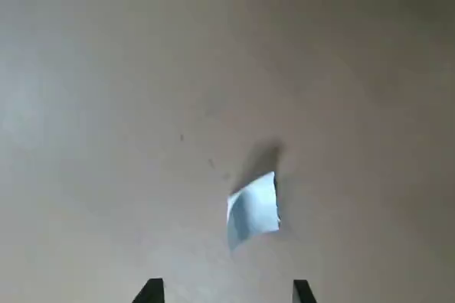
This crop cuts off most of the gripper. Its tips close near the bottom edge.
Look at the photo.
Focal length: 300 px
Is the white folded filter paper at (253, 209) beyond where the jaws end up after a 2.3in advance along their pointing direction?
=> yes
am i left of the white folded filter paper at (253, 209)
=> yes
